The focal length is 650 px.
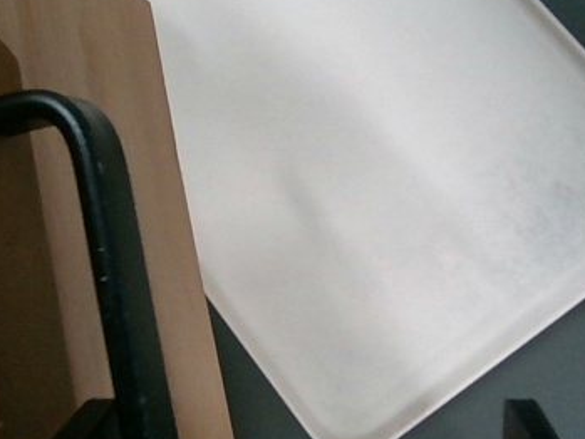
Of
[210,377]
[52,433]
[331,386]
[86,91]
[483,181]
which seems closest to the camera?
[52,433]

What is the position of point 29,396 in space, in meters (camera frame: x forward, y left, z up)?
(0.155, 0.060, -0.040)

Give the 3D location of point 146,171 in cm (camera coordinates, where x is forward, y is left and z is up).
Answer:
(23.7, 5.2, 1.7)

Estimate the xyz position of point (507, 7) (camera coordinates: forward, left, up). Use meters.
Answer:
(0.365, -0.126, 0.125)

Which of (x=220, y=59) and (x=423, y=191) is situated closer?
(x=423, y=191)

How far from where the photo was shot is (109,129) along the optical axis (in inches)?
6.06

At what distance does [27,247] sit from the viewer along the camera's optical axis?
0.543 ft

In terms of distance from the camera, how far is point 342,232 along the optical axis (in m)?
0.40

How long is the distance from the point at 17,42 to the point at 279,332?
274 millimetres

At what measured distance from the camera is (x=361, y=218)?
1.311 feet

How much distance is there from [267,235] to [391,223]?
0.267ft

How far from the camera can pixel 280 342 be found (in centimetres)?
42.0

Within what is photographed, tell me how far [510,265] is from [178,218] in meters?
0.21

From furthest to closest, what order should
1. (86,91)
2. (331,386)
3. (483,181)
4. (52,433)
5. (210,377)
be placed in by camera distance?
(331,386)
(483,181)
(210,377)
(86,91)
(52,433)

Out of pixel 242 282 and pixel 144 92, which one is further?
pixel 242 282

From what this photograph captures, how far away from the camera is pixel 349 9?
0.40 meters

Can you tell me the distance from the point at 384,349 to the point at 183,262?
19.3 centimetres

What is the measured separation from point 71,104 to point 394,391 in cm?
30.2

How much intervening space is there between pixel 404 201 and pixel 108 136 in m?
0.26

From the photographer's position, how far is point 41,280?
0.17 m

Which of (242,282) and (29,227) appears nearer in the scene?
(29,227)

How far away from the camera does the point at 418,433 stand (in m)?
0.40

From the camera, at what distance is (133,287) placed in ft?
0.48
